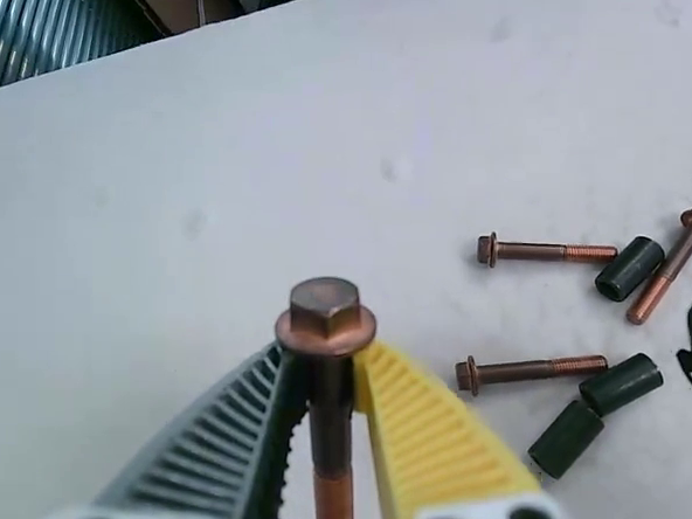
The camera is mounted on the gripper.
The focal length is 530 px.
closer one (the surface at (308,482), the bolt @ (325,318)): bolt @ (325,318)
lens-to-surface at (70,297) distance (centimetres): 39.0
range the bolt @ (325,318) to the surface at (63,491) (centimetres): 29.8
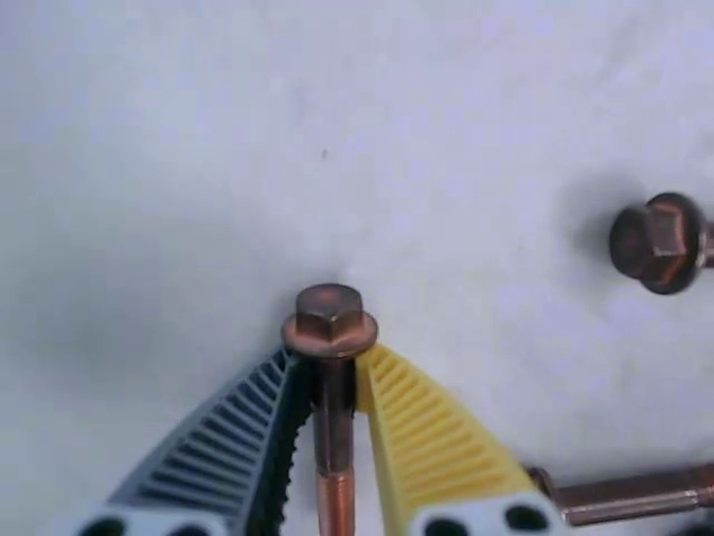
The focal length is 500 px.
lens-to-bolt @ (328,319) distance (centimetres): 10.8
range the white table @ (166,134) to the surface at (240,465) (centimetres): 7.3
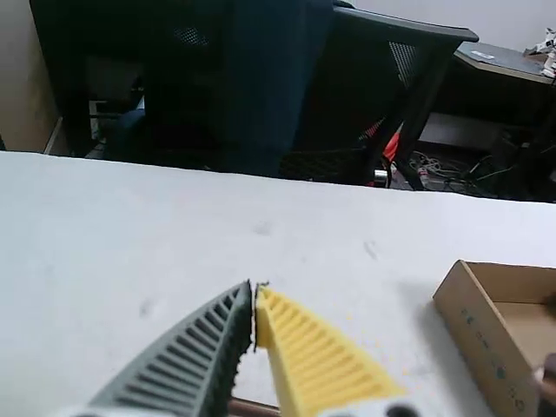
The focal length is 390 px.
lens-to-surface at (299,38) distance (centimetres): 55.8
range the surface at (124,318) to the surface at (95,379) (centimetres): 4.7
